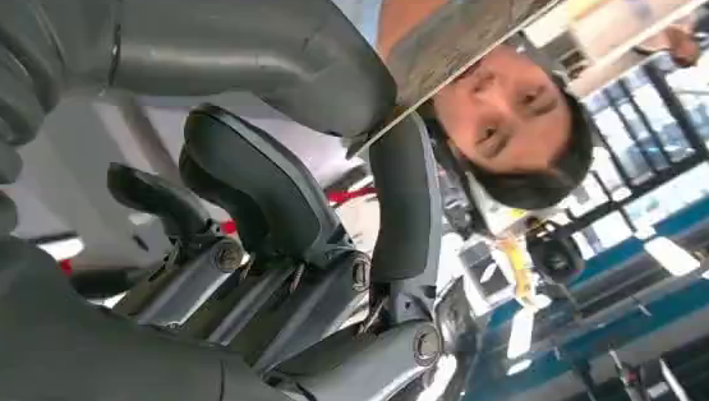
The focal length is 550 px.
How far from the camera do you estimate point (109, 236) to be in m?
1.252

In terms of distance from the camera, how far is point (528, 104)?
24.87 inches

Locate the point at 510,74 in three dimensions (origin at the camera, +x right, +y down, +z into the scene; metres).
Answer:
(0.181, -0.145, 0.638)

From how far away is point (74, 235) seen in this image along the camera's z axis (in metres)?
1.289

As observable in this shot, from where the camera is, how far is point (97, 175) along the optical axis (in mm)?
1300

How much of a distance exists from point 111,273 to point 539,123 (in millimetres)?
987

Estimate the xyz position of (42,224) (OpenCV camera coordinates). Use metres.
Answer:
(-0.712, 0.056, 1.313)

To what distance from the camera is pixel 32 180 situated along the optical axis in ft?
4.231

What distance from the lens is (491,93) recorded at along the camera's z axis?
638 millimetres

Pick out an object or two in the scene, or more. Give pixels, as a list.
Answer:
- card [466,30]

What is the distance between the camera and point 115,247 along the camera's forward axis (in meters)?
1.252

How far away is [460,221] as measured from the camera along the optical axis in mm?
1879
